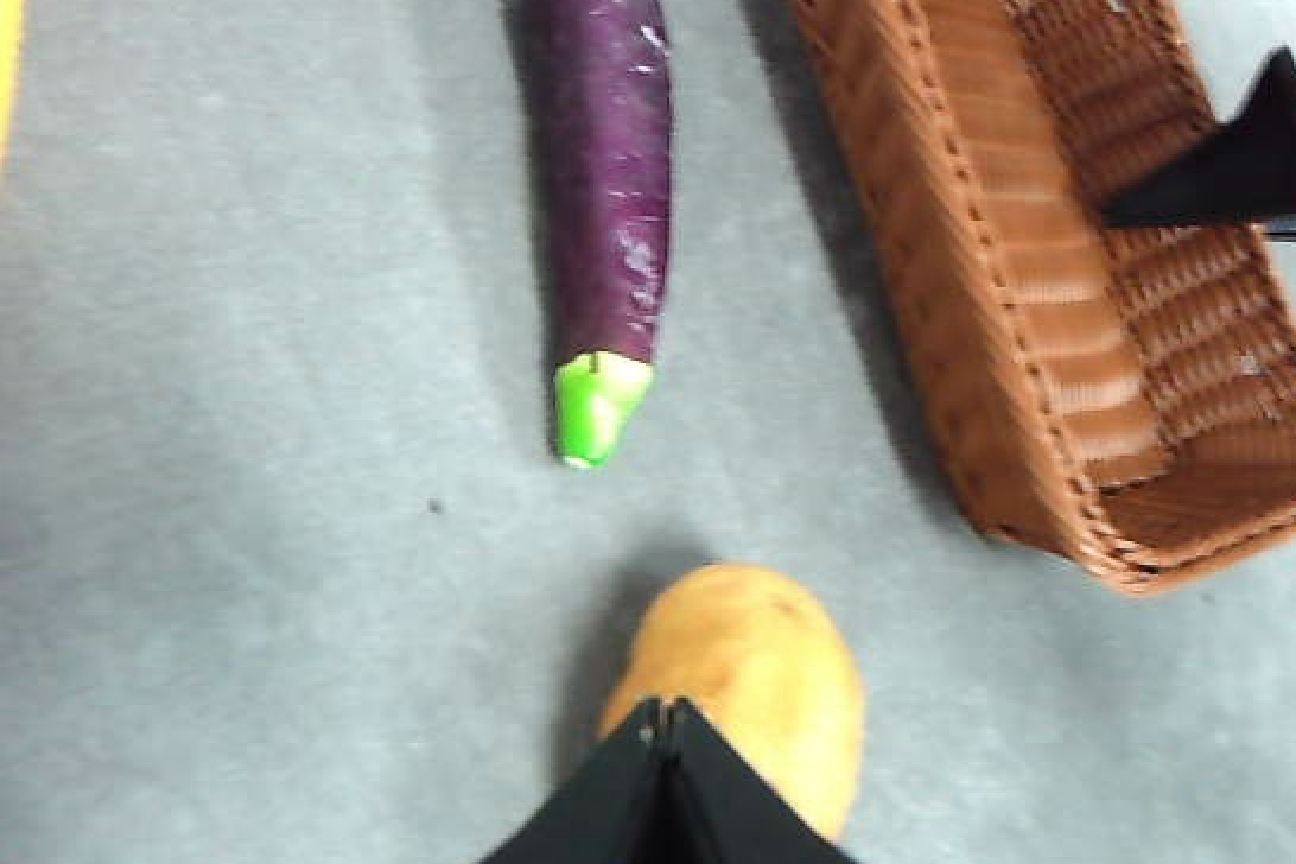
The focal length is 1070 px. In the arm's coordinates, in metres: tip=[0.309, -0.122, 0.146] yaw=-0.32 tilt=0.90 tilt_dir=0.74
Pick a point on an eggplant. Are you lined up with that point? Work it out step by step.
Eggplant: at (601, 77)
Spot straight below the gripper: (339, 841)
Error right in the image ≈ 0.039 m
Error up in the image ≈ 0.205 m
Image right, in the arm's axes = (cos(yaw), sin(yaw)) = (cos(-0.32), sin(-0.32)) = (0.949, -0.315)
Image up, in the arm's axes = (-sin(yaw), cos(yaw)) = (0.315, 0.949)
Move = error right · image right + error up · image up = 0.039 · (0.949, -0.315) + 0.205 · (0.315, 0.949) = (0.102, 0.182) m
Target = tip + move = (0.309, -0.122) + (0.102, 0.182) = (0.411, 0.060) m
Distance to move = √(0.102² + 0.182²) = 0.209 m
Lined up (within 0.02 m)? 0.209 ≥ 0.02, so no
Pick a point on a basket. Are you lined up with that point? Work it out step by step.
Basket: at (1128, 409)
Spot straight below the gripper: (339, 841)
Error right in the image ≈ 0.317 m
Error up in the image ≈ 0.194 m
Image right, in the arm's axes = (cos(yaw), sin(yaw)) = (cos(-0.32), sin(-0.32)) = (0.949, -0.315)
Image up, in the arm's axes = (-sin(yaw), cos(yaw)) = (0.315, 0.949)
Move = error right · image right + error up · image up = 0.317 · (0.949, -0.315) + 0.194 · (0.315, 0.949) = (0.362, 0.084) m
Target = tip + move = (0.309, -0.122) + (0.362, 0.084) = (0.671, -0.038) m
Distance to move = √(0.362² + 0.084²) = 0.372 m
Lined up (within 0.02 m)? 0.372 ≥ 0.02, so no
